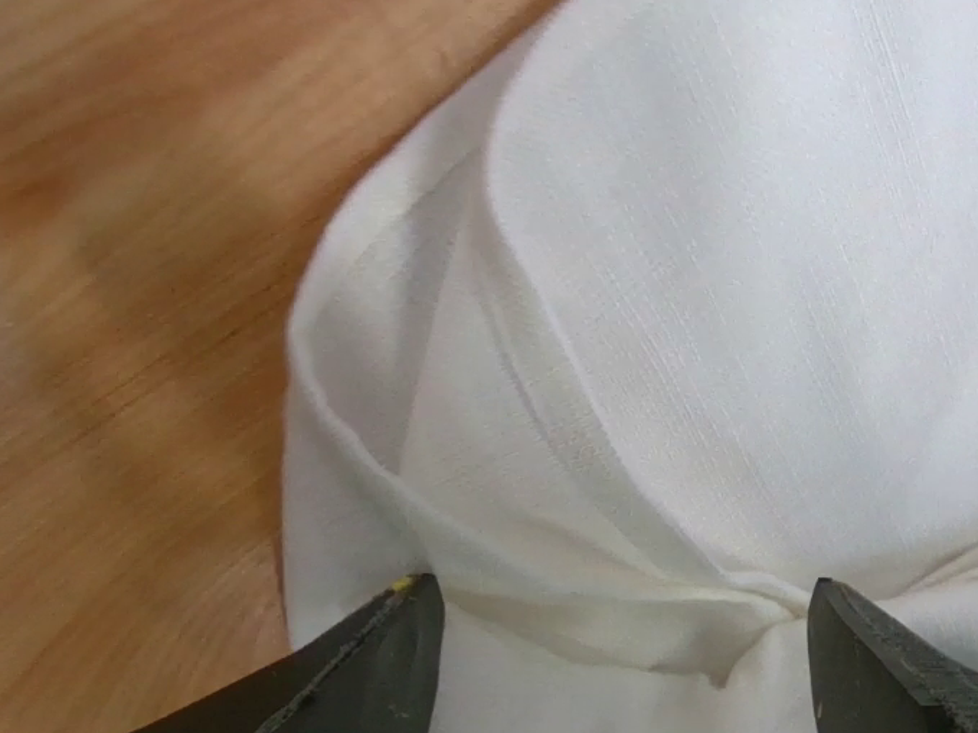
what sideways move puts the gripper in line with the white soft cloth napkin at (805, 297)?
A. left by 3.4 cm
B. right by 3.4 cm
B
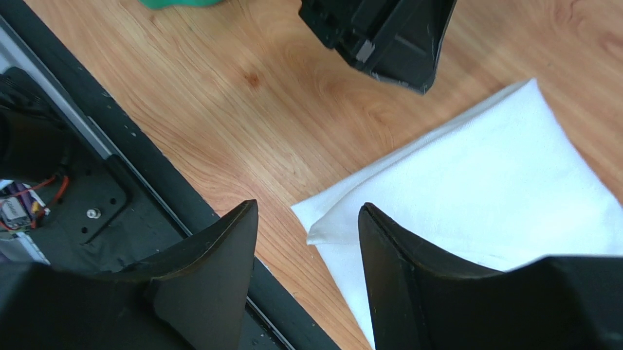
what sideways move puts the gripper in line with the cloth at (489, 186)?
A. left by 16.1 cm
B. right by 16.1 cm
B
